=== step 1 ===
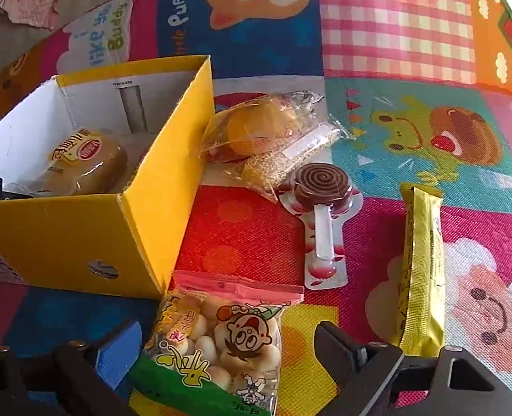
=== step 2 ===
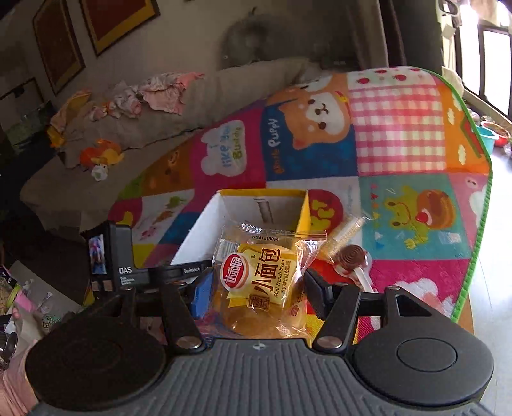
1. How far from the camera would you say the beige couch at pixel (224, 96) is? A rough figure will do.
1060 mm.
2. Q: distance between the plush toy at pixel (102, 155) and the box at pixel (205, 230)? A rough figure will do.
1264 mm.
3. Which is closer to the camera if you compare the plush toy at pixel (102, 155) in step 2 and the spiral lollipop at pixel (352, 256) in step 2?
The spiral lollipop.
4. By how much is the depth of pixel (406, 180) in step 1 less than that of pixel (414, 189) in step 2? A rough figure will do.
125 mm.
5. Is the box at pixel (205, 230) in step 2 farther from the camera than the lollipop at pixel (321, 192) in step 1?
Yes.
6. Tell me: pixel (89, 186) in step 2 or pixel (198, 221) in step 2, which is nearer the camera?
Pixel (198, 221) in step 2.
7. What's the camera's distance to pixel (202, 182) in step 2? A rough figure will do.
585 mm.
